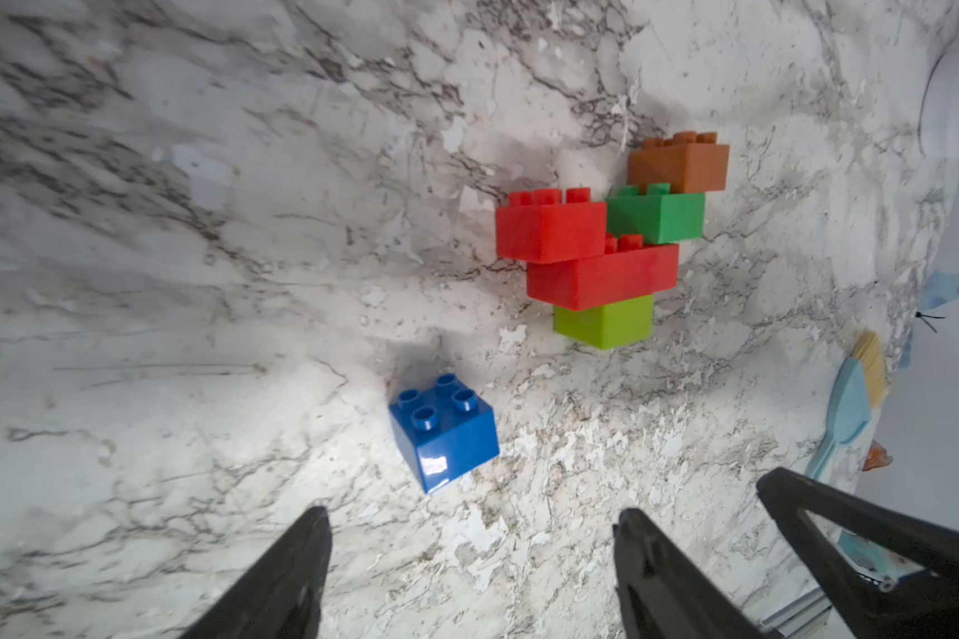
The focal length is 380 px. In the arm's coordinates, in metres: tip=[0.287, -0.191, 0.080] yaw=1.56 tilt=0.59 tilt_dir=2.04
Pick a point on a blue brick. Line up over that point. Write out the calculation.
Blue brick: pixel (441, 418)
Going straight down, the gripper lands at: (409, 445)
Gap right in the picture ≈ 0.013 m
Gap up in the picture ≈ 0.005 m
Picture right, in the arm's axes = (cos(yaw), sin(yaw)) = (cos(1.56), sin(1.56)) = (0.011, 1.000)
Picture up, in the arm's axes = (-sin(yaw), cos(yaw)) = (-1.000, 0.011)
Move = gap right · picture right + gap up · picture up = 0.013 · (0.011, 1.000) + 0.005 · (-1.000, 0.011) = (-0.005, 0.013) m
New position = tip + move = (0.287, -0.191) + (-0.005, 0.013) = (0.282, -0.178) m
Distance to move = √((-0.005)² + 0.013²) = 0.014 m
Already lined up (within 0.02 m)? 0.014 < 0.02, so yes
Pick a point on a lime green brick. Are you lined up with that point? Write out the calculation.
Lime green brick: pixel (613, 325)
Going straight down, the gripper lands at: (409, 445)
Gap right in the picture ≈ 0.089 m
Gap up in the picture ≈ 0.031 m
Picture right, in the arm's axes = (cos(yaw), sin(yaw)) = (cos(1.56), sin(1.56)) = (0.011, 1.000)
Picture up, in the arm's axes = (-sin(yaw), cos(yaw)) = (-1.000, 0.011)
Move = gap right · picture right + gap up · picture up = 0.089 · (0.011, 1.000) + 0.031 · (-1.000, 0.011) = (-0.030, 0.089) m
New position = tip + move = (0.287, -0.191) + (-0.030, 0.089) = (0.257, -0.102) m
Distance to move = √((-0.030)² + 0.089²) = 0.094 m
Lined up (within 0.02 m)? 0.094 ≥ 0.02, so no
